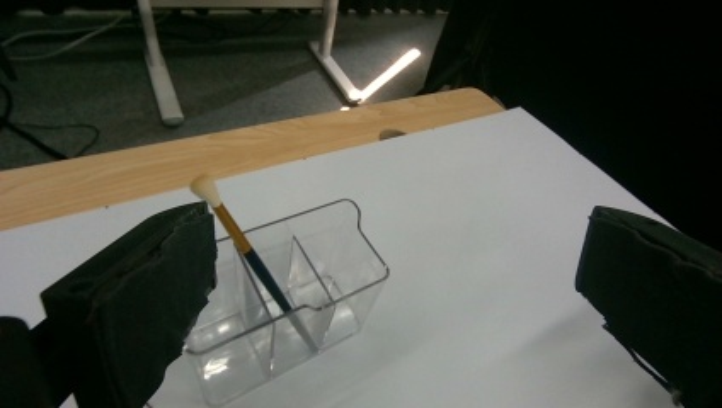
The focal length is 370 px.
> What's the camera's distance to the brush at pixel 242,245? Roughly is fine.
22 cm
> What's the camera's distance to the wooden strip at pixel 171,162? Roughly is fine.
41 cm
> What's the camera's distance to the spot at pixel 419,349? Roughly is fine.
30 cm
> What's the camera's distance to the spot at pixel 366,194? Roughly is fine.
41 cm
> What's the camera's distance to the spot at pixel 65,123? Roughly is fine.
124 cm
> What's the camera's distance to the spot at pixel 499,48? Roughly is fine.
139 cm
